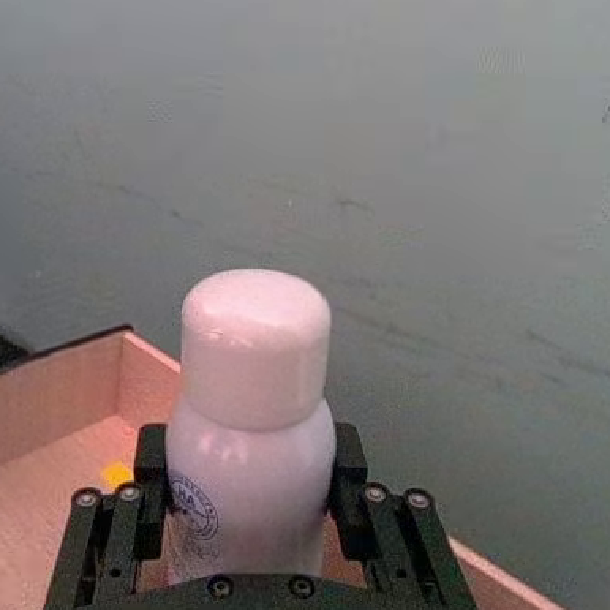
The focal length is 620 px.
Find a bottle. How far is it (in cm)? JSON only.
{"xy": [248, 430], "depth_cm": 13.4}
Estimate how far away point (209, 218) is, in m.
0.398
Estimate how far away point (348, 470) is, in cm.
14.5
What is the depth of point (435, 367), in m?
0.320
